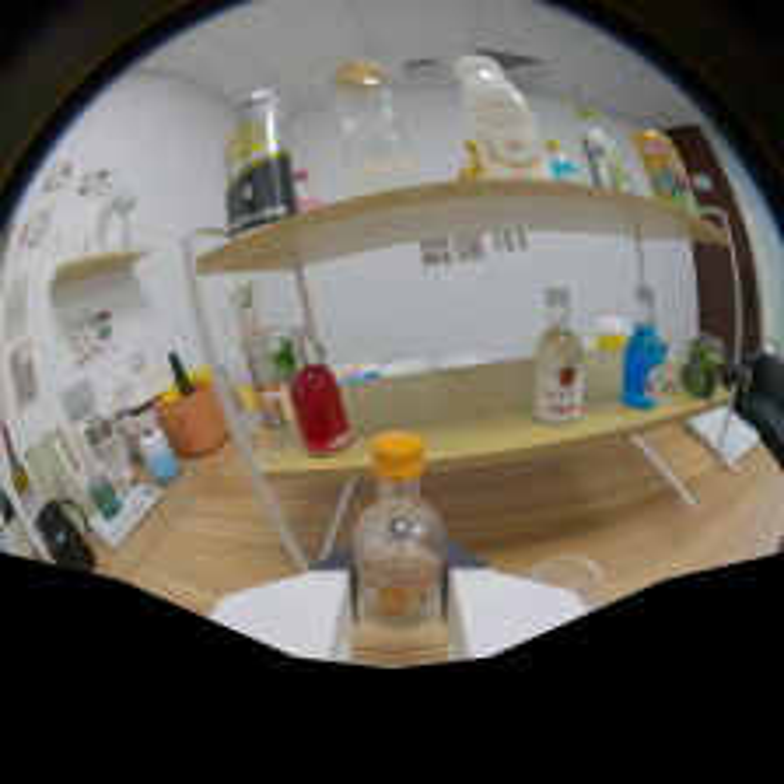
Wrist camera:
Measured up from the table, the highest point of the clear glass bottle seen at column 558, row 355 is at 9.9 inches.
